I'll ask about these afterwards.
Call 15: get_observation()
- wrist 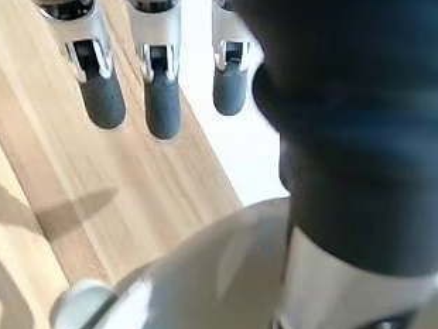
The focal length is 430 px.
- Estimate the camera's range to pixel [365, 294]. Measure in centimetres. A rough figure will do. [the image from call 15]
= 7
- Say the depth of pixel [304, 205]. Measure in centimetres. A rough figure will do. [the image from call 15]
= 7
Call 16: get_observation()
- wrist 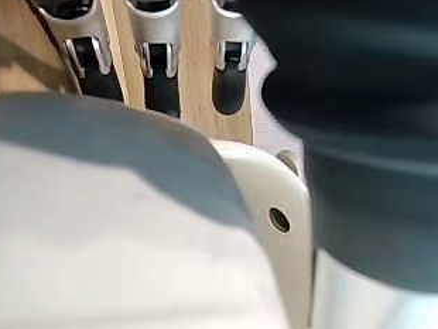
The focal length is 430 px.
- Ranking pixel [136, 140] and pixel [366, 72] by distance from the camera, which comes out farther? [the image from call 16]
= pixel [136, 140]
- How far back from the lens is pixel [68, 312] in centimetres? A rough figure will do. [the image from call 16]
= 6
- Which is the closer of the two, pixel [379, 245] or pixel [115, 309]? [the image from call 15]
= pixel [379, 245]
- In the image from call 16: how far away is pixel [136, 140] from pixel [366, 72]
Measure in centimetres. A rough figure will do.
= 5
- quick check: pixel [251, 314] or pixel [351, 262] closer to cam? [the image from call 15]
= pixel [351, 262]
